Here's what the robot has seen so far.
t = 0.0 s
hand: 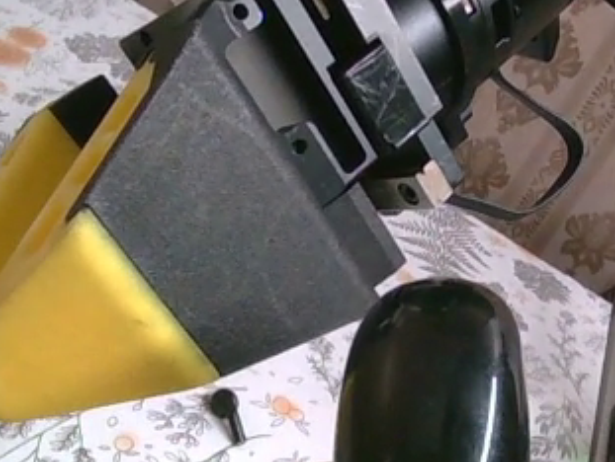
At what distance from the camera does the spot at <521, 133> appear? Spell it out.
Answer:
seventy-five centimetres
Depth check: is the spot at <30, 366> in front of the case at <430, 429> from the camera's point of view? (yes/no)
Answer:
no
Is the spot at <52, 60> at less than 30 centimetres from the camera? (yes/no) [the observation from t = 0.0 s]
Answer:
no
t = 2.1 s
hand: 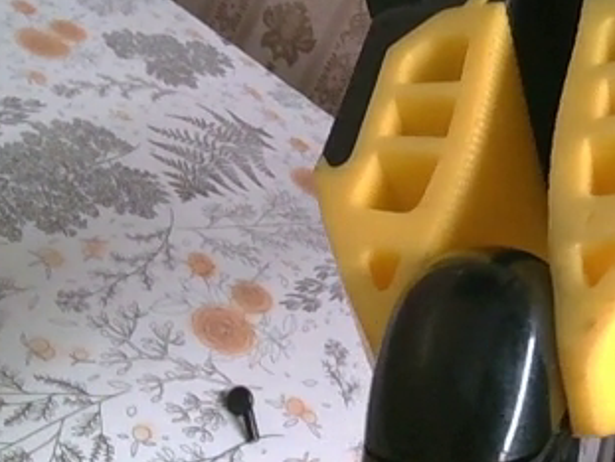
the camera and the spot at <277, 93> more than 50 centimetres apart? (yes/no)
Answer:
yes
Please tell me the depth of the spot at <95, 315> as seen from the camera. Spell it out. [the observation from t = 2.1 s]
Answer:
forty-four centimetres
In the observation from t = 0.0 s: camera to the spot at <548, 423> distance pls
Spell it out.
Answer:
fifty-three centimetres
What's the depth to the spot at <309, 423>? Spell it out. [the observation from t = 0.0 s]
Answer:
forty-four centimetres
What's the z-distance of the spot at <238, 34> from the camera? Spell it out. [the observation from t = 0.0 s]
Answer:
fourteen centimetres
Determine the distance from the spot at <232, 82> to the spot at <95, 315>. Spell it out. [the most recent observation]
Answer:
thirty-six centimetres
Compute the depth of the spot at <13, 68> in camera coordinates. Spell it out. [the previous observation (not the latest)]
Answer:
sixty-one centimetres
